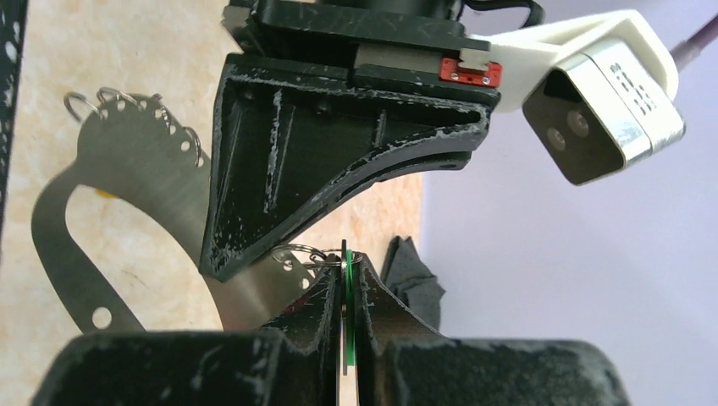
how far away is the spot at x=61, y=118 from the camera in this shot about 29.8 cm
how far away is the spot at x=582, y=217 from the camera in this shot about 68.2 cm
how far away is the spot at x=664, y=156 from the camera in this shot about 61.8 cm
